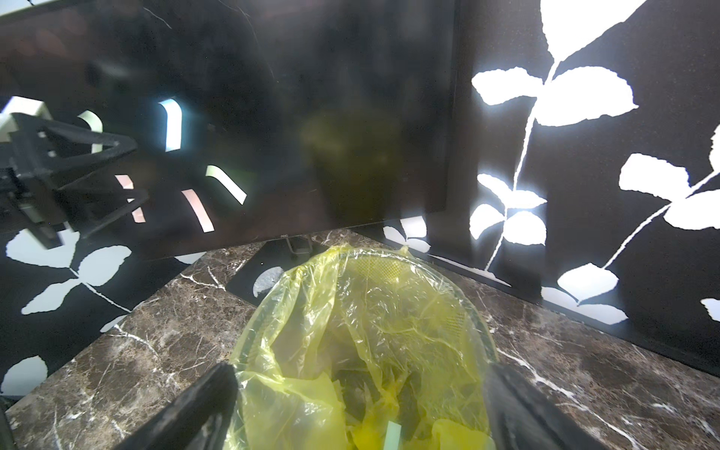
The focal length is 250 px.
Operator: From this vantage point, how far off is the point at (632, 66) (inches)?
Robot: 11.7
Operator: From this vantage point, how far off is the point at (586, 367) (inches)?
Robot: 17.5
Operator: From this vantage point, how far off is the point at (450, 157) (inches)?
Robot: 19.6
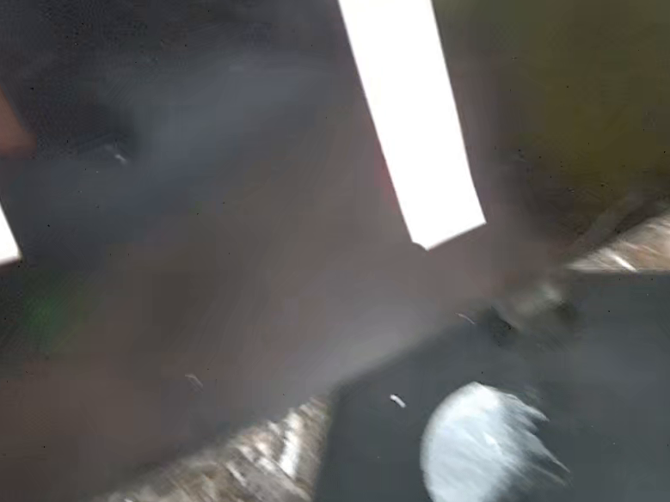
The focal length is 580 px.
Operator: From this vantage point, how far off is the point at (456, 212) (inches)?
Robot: 7.0
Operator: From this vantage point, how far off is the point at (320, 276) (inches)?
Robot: 7.1
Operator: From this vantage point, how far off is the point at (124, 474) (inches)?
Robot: 7.8
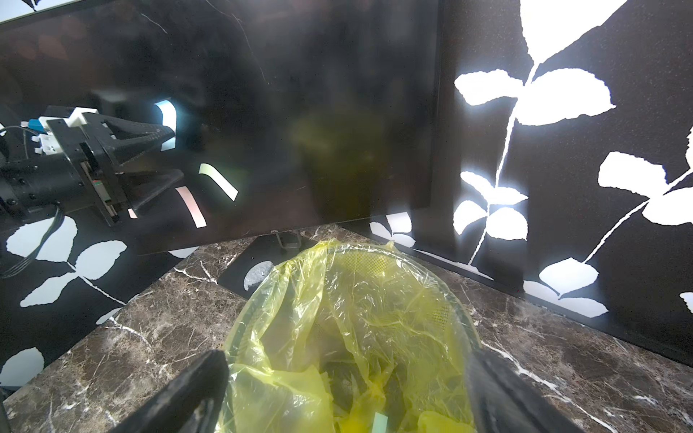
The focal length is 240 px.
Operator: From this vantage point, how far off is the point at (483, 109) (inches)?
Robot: 15.9
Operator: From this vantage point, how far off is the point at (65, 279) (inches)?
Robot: 20.9
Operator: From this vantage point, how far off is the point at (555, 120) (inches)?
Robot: 14.1
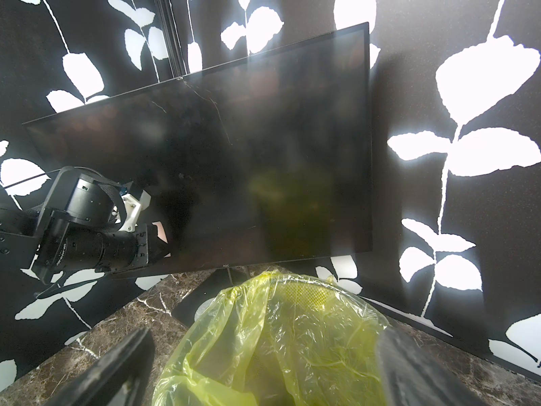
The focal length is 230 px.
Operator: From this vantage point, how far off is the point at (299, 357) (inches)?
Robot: 12.6
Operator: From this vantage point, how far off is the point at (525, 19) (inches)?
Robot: 11.8
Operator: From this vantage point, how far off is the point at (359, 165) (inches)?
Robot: 15.4
